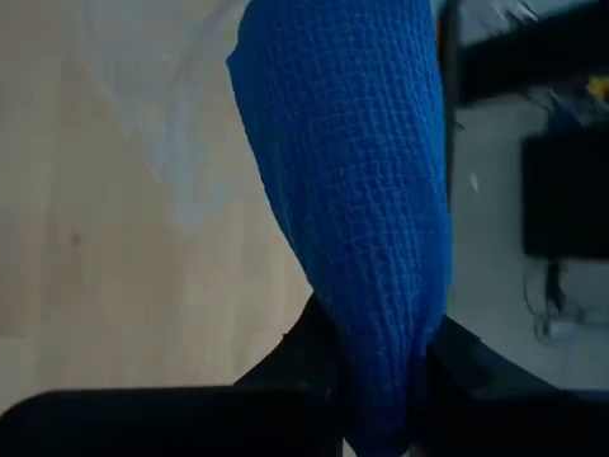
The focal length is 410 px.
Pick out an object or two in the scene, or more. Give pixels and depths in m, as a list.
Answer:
- bright blue bandage [350,166]: 0.082 m

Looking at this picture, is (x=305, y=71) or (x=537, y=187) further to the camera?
(x=537, y=187)

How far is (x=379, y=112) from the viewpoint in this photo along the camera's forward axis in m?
0.084

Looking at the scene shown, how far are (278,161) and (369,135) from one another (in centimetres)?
2.1

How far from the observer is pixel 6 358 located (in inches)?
9.70

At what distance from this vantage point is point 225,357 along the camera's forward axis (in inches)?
12.57

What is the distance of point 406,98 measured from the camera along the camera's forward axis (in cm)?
8.6

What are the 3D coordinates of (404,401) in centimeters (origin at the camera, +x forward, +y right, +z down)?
(7.5, 1.9, 3.2)

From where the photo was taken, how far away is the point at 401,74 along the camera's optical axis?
8.7 cm

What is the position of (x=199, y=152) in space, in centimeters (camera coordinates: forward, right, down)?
(30.8, -7.7, -5.6)

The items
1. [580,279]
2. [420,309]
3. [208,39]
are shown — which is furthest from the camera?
[580,279]

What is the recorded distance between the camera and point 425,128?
8.7cm

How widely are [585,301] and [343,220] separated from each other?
2.915 metres

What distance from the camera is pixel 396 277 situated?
0.077 metres

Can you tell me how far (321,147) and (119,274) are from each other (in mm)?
236

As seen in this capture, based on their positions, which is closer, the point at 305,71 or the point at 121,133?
the point at 305,71

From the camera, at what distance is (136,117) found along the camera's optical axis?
0.932 feet

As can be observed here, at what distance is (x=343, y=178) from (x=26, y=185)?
242mm
